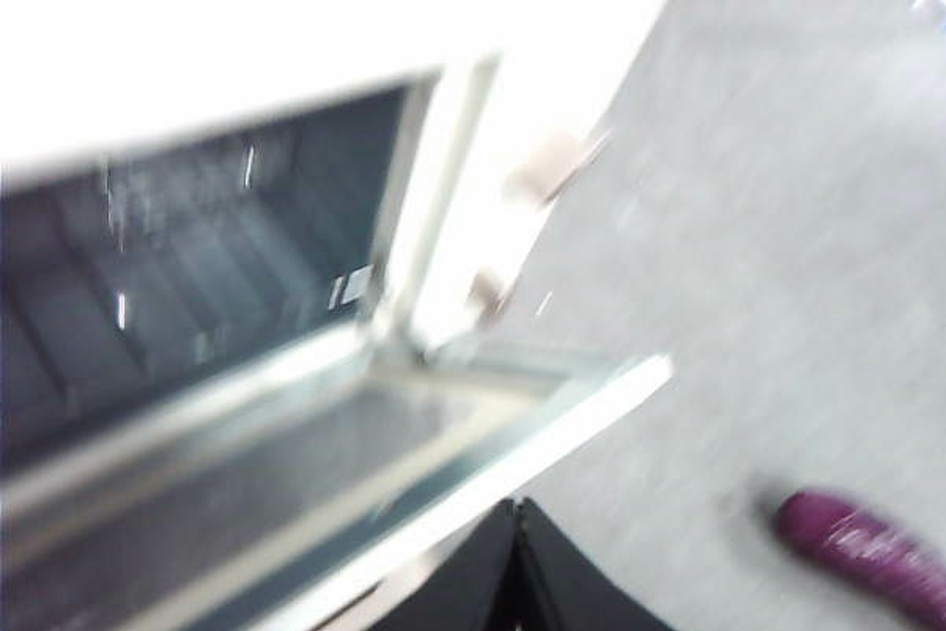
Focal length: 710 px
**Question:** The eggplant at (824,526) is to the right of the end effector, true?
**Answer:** yes

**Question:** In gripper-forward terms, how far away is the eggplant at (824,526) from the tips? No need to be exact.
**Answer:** approx. 214mm

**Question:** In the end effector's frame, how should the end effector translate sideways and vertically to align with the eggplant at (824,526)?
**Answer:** 157mm right, 129mm down

